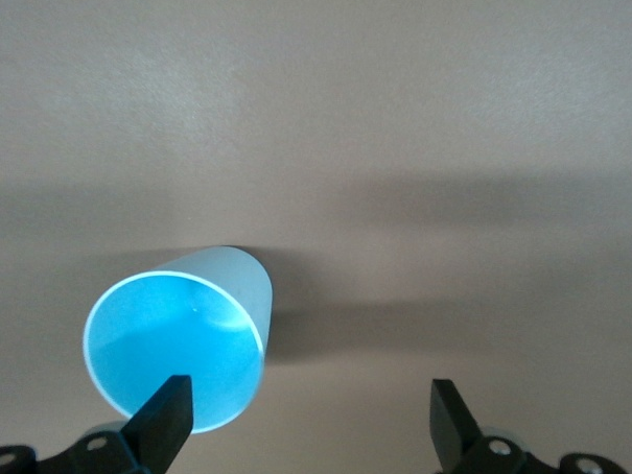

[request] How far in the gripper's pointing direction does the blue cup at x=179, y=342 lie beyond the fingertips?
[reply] The approach depth from the fingertips to the blue cup at x=179, y=342 is about 2.5 inches.
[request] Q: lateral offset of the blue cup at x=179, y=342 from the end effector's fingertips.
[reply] The horizontal offset in the image from the tool tip to the blue cup at x=179, y=342 is 3.1 inches left.
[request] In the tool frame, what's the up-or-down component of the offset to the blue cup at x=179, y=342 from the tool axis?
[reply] The gripper's vertical error to the blue cup at x=179, y=342, expressed in its own frame, is 0.1 inches up.
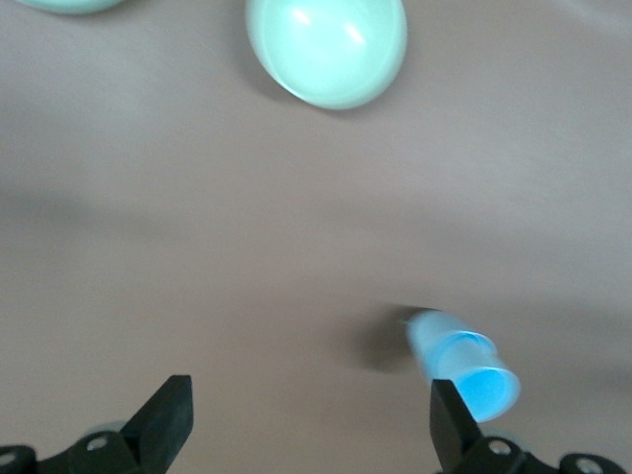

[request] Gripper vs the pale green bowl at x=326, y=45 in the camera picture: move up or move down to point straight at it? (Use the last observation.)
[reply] In the camera picture, the jaws need to travel toward the pale green bowl at x=326, y=45 by going up.
